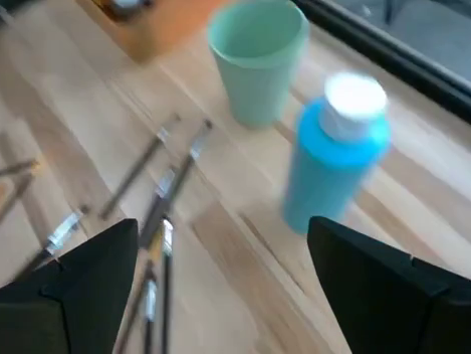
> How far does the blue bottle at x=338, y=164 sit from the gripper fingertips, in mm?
95 millimeters
